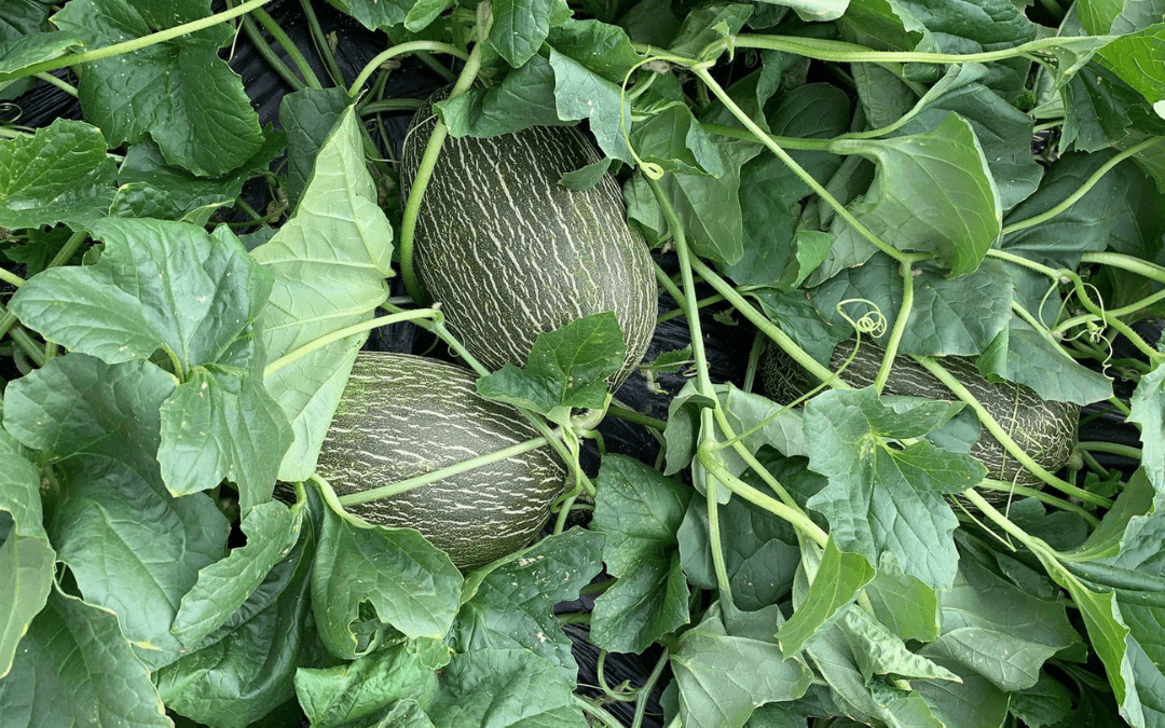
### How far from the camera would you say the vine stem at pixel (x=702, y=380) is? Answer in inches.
36.4 inches

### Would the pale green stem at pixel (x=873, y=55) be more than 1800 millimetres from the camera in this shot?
no

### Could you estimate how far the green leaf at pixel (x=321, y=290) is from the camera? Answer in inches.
33.7 inches

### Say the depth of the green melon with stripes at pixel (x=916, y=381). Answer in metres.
0.963 metres

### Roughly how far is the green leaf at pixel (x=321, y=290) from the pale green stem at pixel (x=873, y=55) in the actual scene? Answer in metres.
0.406 metres

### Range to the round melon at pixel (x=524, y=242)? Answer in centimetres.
88.6 centimetres

